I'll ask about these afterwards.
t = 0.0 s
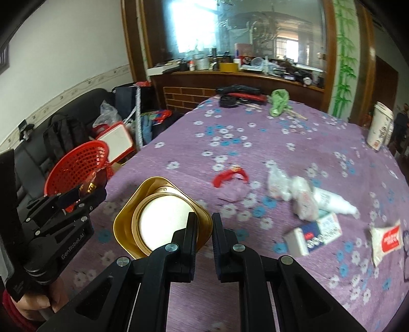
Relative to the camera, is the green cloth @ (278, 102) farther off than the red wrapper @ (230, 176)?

Yes

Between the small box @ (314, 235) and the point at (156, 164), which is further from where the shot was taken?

The point at (156, 164)

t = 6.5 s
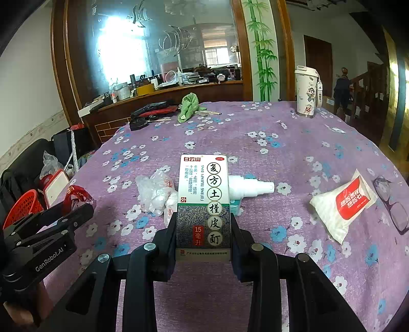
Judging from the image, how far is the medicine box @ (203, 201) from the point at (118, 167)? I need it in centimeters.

~29.4 cm

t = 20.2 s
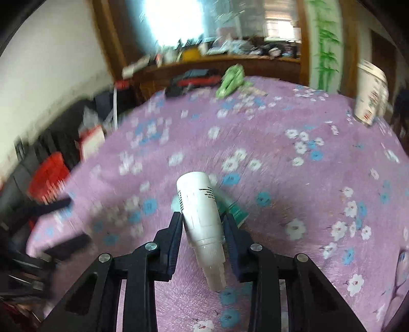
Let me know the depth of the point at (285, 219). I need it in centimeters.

~16.0 cm

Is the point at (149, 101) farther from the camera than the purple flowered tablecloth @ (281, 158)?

Yes

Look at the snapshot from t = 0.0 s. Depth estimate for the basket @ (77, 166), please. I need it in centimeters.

~35.0 cm

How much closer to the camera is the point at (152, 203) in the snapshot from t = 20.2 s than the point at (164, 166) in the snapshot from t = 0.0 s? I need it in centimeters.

9.7 cm

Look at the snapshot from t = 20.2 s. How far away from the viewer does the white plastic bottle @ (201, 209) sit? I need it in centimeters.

~11.4 cm

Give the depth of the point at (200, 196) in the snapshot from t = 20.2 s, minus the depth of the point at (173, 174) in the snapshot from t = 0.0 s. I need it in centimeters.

-16.9 cm

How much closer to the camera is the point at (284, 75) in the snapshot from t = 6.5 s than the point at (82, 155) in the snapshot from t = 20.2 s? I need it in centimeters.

11.5 cm

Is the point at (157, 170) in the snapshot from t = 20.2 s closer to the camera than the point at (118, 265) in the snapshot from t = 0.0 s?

No

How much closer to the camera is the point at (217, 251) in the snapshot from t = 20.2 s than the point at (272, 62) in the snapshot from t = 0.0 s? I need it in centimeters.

53.6 cm

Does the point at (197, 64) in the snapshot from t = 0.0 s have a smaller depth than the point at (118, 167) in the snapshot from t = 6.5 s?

No

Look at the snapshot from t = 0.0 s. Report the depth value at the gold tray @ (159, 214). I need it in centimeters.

~12.4 cm

